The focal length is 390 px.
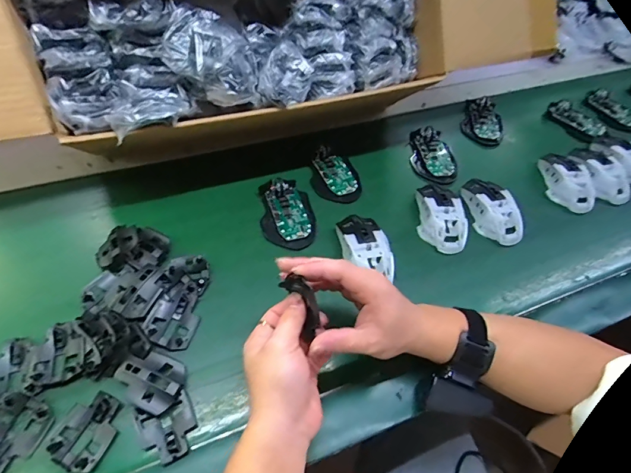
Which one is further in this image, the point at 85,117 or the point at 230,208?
the point at 230,208

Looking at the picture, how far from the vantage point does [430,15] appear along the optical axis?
1.801 feet

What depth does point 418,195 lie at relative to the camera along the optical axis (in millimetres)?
562

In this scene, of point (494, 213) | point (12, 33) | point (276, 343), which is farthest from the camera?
point (494, 213)

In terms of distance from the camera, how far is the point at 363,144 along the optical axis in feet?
2.428

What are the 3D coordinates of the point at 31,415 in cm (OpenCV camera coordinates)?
(-27.2, 17.1, 37.0)

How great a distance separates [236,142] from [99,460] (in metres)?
0.436

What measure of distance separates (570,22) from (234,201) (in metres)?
0.884

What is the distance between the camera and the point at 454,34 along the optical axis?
0.695m

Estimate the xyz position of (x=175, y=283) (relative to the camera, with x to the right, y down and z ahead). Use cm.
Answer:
(-16.7, 5.6, 46.0)

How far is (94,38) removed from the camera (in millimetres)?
428

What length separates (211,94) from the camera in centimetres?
46.2

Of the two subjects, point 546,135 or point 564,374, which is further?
point 546,135

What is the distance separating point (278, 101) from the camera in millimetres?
464

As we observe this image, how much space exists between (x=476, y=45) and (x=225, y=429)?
710 mm

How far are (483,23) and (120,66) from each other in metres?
0.506

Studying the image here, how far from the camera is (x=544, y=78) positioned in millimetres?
801

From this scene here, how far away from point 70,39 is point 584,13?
100.9 cm

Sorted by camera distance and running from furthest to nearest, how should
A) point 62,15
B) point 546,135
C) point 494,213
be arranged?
1. point 546,135
2. point 494,213
3. point 62,15

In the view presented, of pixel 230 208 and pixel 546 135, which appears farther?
pixel 546 135

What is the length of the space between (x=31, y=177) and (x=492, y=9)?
673 millimetres

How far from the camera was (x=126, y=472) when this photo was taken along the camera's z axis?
357mm

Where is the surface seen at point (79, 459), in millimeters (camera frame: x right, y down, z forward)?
(-215, 204, 352)
